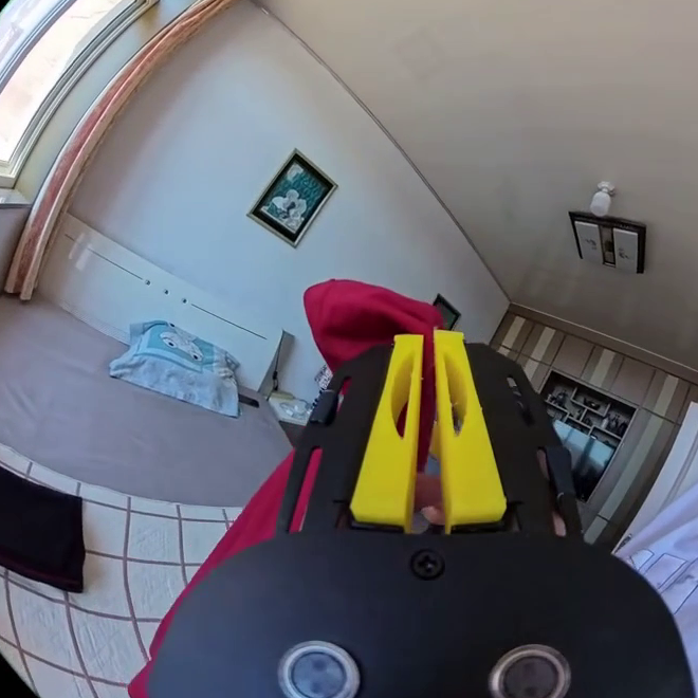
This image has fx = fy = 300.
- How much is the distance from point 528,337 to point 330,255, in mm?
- Around 4226 mm
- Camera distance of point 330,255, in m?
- Around 3.22 m
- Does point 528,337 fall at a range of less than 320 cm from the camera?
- Nope
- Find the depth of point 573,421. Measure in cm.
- Around 418 cm
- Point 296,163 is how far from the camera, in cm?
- Around 265 cm
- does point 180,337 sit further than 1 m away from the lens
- Yep
